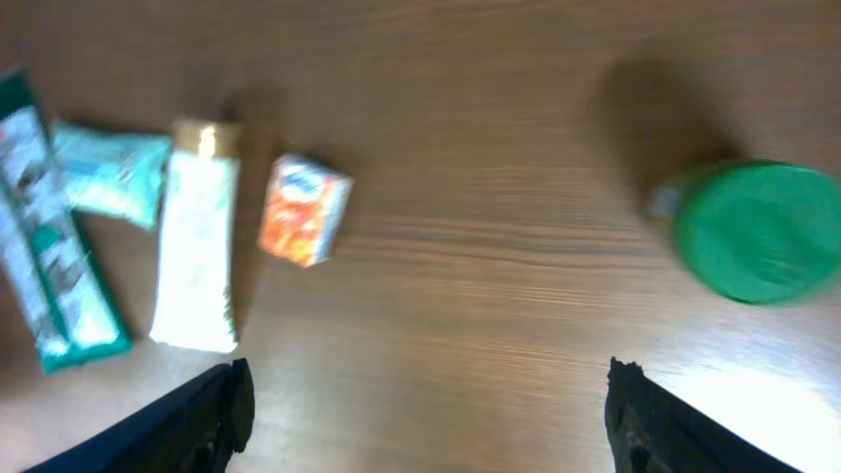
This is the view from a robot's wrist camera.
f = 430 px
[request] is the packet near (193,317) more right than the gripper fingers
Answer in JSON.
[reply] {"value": false}
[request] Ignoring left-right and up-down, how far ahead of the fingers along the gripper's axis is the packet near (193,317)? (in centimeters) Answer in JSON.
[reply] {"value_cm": 24}
